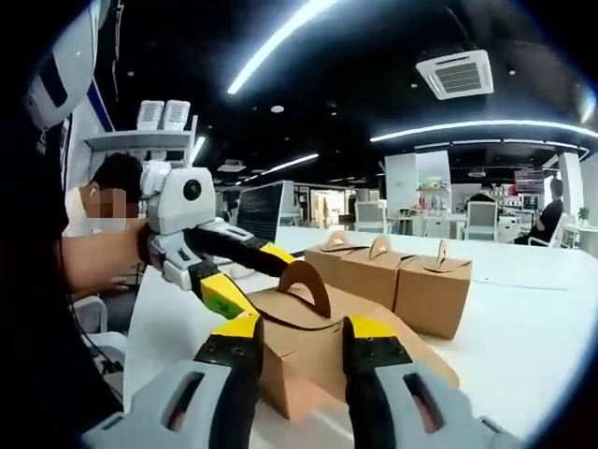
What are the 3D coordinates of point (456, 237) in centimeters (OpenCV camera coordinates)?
(245.9, 18.1, 244.5)

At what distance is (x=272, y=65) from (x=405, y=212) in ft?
11.190

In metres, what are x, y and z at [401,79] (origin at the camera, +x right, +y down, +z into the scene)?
(1.277, -1.896, 1.779)

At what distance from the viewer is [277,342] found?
9.8cm

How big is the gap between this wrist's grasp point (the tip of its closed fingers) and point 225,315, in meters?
0.074

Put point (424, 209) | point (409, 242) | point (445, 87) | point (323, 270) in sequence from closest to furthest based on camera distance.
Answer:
point (323, 270) → point (409, 242) → point (445, 87) → point (424, 209)

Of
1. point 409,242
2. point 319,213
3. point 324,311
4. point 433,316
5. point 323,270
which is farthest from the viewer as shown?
point 319,213

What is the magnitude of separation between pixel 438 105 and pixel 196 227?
3501 mm

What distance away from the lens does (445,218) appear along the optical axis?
2465mm

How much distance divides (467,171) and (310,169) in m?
4.456

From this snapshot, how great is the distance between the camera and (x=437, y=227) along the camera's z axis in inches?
99.07

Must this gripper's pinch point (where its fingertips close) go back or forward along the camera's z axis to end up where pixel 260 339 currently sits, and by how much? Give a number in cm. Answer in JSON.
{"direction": "back", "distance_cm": 4.0}

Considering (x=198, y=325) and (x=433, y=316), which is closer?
(x=433, y=316)

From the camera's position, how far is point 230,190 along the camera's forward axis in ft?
17.502

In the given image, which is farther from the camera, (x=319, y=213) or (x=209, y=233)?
(x=319, y=213)

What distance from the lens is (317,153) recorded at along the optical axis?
478.9 centimetres

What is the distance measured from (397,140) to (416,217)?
2.010 meters

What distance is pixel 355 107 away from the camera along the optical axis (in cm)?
273.2

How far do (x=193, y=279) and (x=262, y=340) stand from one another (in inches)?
3.26

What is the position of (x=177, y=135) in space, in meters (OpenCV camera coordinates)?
(-1.350, -0.976, 1.646)

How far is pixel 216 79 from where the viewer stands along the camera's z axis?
1.937 m

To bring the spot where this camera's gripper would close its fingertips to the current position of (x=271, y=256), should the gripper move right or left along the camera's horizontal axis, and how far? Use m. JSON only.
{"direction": "left", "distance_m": 0.040}

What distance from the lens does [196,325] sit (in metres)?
0.230

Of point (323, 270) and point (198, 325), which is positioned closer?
point (198, 325)

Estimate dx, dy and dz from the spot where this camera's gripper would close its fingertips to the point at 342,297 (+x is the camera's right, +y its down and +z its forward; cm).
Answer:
(2.1, 0.3, 2.1)

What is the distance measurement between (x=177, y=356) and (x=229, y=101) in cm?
335.0

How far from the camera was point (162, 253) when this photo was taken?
0.149 metres
